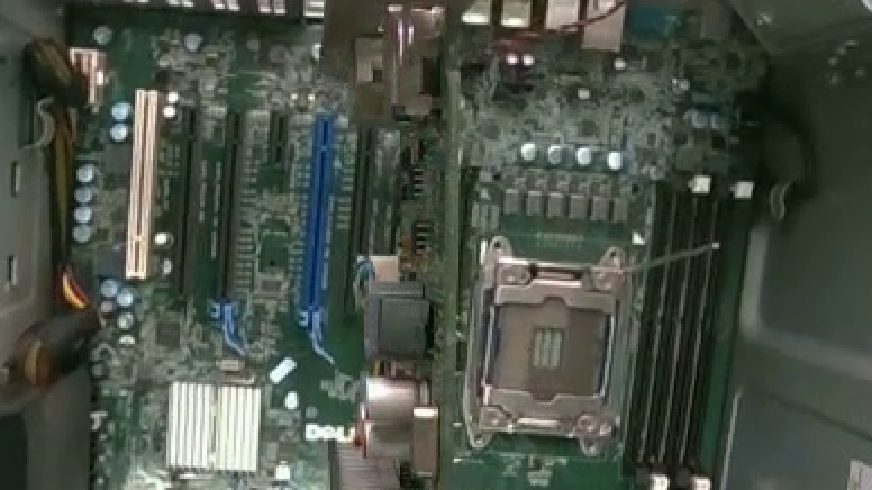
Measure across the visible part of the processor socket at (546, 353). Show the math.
Actual size ≈ 8.3 cm
Edge pixels: (539, 434), (555, 263)
Apparent size = √((555 − 539)² + (434 − 263)²) = 172 px
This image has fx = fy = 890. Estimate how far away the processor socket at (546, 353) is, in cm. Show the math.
Distance = focal length × actual size ÷ apparent size = 890 × 8.3 ÷ 172 = 42.9 cm
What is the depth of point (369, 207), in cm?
41.7
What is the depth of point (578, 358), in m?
0.427
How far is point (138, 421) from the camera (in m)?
0.428
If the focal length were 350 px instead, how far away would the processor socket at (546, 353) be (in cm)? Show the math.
Distance = focal length × actual size ÷ apparent size = 350 × 8.3 ÷ 172 = 16.9 cm
